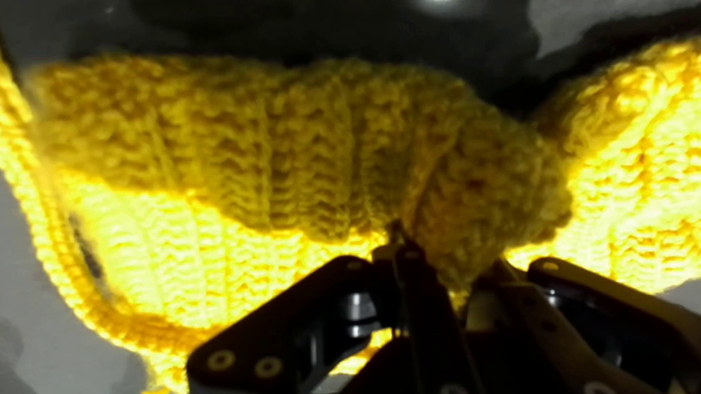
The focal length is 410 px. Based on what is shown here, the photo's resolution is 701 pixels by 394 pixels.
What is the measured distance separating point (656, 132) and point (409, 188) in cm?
8.6

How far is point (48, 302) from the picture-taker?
0.613ft

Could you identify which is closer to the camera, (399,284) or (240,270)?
(399,284)

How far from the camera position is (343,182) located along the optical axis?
13.7 cm

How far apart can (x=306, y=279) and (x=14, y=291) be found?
148mm

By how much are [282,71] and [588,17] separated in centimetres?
10.0

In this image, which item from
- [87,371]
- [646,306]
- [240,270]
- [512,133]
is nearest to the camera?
[646,306]

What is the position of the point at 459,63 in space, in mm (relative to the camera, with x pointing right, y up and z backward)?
(37, 45, -137)

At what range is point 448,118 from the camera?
12.9 cm

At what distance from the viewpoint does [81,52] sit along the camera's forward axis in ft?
0.406

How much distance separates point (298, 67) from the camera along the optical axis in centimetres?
12.9

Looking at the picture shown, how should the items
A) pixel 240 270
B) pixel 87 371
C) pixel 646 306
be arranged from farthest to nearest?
pixel 87 371, pixel 240 270, pixel 646 306

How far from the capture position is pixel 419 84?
132 mm

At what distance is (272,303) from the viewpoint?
103 mm

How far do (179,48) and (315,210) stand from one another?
66 millimetres

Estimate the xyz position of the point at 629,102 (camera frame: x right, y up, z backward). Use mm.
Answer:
(90, 30, -132)

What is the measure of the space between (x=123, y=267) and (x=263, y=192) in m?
0.063

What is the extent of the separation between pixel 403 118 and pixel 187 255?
0.092m

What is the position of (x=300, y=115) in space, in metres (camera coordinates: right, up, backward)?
(-0.015, 0.025, -0.126)

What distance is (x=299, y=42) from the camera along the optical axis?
4.96 inches

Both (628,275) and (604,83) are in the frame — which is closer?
(604,83)

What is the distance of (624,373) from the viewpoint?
74 mm

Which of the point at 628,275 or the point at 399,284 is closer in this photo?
the point at 399,284
